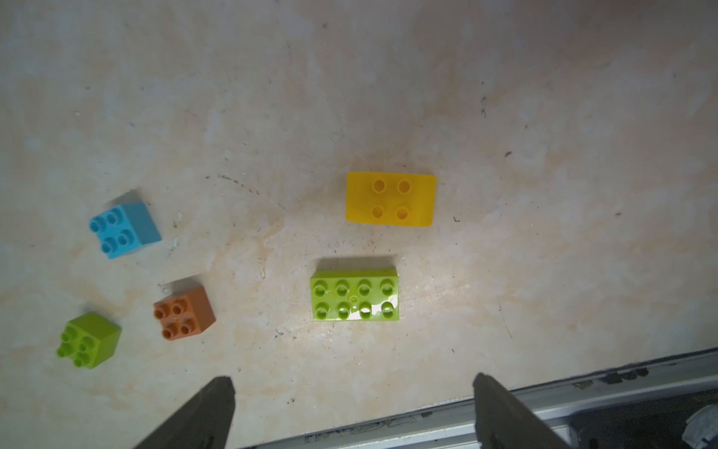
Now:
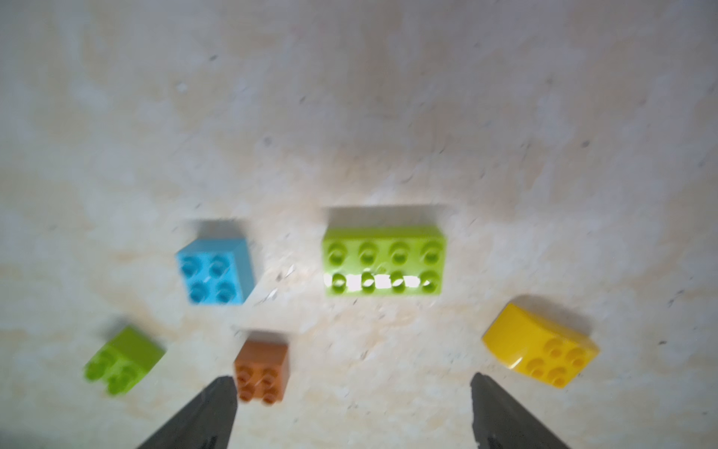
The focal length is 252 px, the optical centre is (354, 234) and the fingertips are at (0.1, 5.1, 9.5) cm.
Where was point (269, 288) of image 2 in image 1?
[171, 237]
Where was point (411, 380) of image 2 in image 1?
[311, 285]
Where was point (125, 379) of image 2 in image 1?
[83, 347]
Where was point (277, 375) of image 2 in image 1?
[187, 305]
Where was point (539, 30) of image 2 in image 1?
out of view
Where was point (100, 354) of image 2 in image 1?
[67, 332]
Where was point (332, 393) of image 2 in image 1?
[256, 326]
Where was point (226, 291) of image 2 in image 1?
[123, 235]
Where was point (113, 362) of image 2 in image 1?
[75, 336]
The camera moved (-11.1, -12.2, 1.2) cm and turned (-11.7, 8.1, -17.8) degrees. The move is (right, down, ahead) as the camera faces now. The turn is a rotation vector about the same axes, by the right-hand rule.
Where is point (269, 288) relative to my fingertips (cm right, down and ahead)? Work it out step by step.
In image 1: (171, 237)
Lens distortion: small
With the camera's turn undone = (171, 237) rotated by (11.7, -8.1, 17.8) degrees = (118, 110)
Disparity in y = 110 - 288 = -178 px
Pixels from centre = 110 - 234 = -124 px
Depth = (focal length * move down - pixels from centre * move ahead) / disparity = (252 * (-12.2) - (-124) * 1.2) / (-178) = (-3074.4 - (-148.8)) / (-178) = -2925.6 / (-178) = 16.4 cm
Right of the camera ~ -5.6 cm
Down from the camera ~ 3.3 cm
From the fingertips = (right, down, depth) - fingertips = (-5.6, 3.3, 16.4) - (0.1, 5.1, 9.5) = (-5.7, -1.8, 6.9) cm
If I closed now, would that point be between the fingertips? no
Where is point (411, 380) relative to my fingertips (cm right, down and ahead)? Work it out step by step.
In image 1: (311, 285)
Lens distortion: small
With the camera's turn undone = (311, 285) rotated by (11.7, -8.1, 17.8) degrees = (269, 213)
Disparity in y = 213 - 380 = -167 px
Pixels from centre = 213 - 234 = -21 px
Depth = (focal length * move down - pixels from centre * move ahead) / disparity = (252 * (-12.2) - (-21) * 1.2) / (-167) = (-3074.4 - (-25.2)) / (-167) = -3049.2 / (-167) = 18.3 cm
Right of the camera ~ 4.1 cm
Down from the camera ~ 9.9 cm
From the fingertips = (right, down, depth) - fingertips = (4.1, 9.9, 18.3) - (0.1, 5.1, 9.5) = (4.0, 4.8, 8.8) cm
If I closed now, would that point be between the fingertips? no
